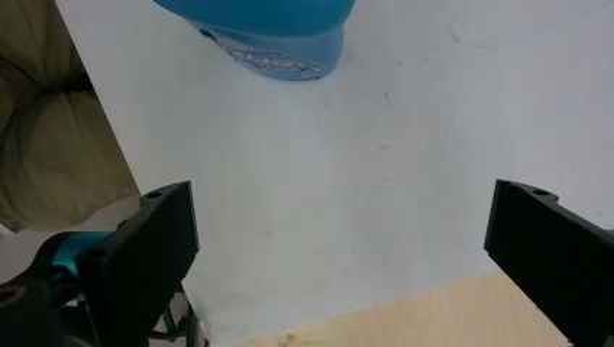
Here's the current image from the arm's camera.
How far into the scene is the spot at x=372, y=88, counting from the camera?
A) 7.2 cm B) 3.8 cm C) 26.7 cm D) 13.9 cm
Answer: C
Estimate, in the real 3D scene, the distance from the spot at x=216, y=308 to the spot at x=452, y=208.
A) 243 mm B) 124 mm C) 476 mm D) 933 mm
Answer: A
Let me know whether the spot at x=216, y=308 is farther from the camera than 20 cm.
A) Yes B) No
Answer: A
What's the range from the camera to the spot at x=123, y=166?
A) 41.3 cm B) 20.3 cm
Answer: A
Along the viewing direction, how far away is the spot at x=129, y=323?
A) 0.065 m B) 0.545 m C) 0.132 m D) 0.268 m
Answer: A
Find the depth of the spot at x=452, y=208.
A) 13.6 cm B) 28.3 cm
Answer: B
